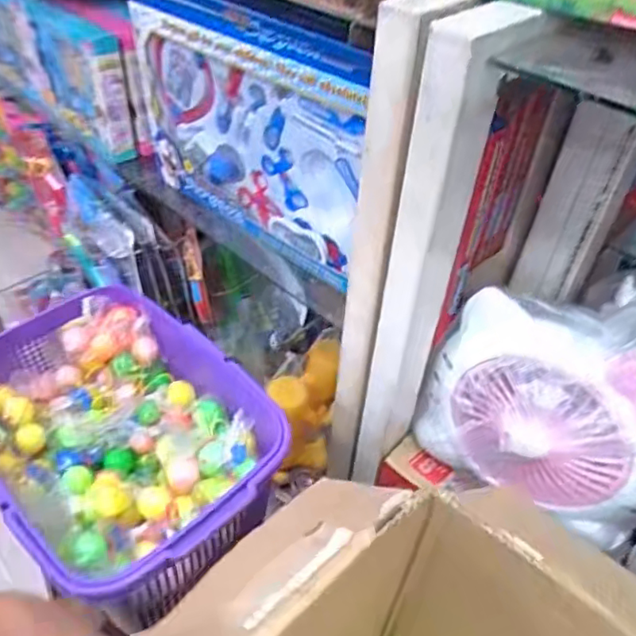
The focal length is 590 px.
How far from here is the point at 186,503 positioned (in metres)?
0.69

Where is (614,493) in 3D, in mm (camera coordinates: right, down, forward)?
(301, 178, 617)

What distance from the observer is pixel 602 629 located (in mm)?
776

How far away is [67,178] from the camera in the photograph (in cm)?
124.9

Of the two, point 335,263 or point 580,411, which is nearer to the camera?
point 580,411

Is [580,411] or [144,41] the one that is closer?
[580,411]

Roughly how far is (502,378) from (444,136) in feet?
0.90

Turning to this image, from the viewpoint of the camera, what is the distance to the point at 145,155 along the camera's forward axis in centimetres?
95.6

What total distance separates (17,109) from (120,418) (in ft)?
2.85

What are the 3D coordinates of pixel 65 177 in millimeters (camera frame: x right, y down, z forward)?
(-553, -308, 1250)

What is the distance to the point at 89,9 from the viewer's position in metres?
0.91

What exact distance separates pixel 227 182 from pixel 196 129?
85 mm

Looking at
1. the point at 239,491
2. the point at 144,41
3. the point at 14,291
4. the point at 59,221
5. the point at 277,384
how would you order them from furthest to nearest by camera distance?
the point at 14,291
the point at 59,221
the point at 277,384
the point at 144,41
the point at 239,491

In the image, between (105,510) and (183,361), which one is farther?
(183,361)

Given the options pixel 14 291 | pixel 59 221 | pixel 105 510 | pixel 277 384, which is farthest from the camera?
pixel 14 291

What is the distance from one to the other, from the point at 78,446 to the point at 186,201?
388mm

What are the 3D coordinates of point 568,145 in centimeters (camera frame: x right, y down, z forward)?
(29.5, -20.4, 70.8)

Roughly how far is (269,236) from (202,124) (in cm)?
18.0

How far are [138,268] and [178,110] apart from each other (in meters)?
0.41

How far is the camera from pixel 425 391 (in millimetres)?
721

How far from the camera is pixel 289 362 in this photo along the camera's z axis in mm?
943

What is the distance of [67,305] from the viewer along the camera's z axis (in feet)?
2.62

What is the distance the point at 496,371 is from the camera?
627 millimetres
